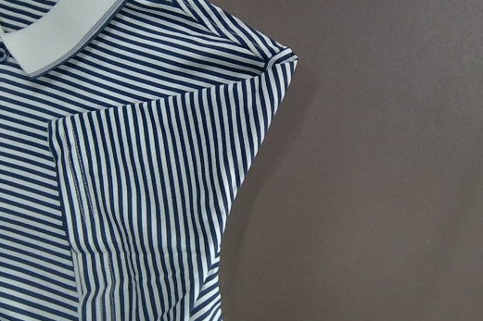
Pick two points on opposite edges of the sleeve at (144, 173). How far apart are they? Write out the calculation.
Real span ≈ 13.5 cm
Edge pixels: (51, 152), (235, 194)
Span in the image = √((235 - 51)² + (194 - 152)²) = 189 px
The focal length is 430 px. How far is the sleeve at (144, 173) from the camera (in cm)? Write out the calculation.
Distance from the camera = focal length × real span / span in the image = 430 × 13.5 / 189 = 30.7 cm
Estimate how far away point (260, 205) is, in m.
0.296
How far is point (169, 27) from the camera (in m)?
0.311
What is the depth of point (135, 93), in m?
0.307
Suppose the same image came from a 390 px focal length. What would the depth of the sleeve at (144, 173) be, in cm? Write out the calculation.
Distance from the camera = focal length × real span / span in the image = 390 × 13.5 / 189 = 27.9 cm
